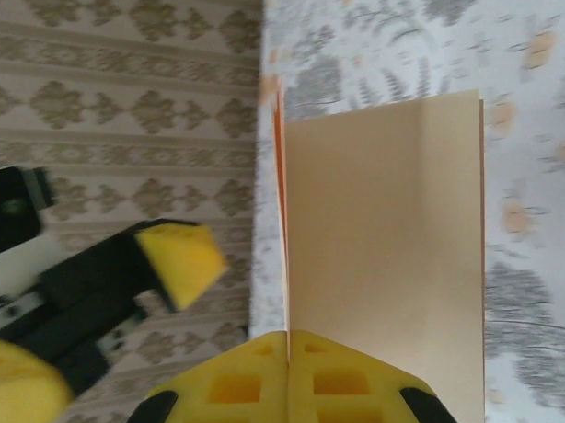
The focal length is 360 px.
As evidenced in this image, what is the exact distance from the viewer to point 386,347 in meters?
0.122

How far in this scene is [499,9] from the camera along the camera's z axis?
19.8 centimetres

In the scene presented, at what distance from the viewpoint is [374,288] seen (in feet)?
0.400

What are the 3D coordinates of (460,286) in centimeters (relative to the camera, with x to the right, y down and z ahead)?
(5.7, 2.4, 11.5)

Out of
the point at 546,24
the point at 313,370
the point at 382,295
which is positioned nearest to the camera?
the point at 313,370

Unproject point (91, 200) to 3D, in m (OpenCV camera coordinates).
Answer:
(-0.304, -0.018, 0.570)

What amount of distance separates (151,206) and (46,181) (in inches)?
16.32

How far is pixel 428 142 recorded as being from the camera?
0.114 m

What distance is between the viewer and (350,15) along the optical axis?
33.2 centimetres

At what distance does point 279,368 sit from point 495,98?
20.3cm

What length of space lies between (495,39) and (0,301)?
304 millimetres

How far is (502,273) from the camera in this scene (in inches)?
7.89

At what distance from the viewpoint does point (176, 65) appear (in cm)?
57.6

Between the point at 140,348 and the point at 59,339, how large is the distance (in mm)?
511

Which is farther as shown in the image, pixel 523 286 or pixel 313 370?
pixel 523 286

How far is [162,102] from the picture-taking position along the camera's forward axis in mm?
580

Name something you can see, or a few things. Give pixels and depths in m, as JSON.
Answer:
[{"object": "letter", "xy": [382, 248], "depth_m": 0.120}]

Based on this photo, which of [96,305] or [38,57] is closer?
[96,305]
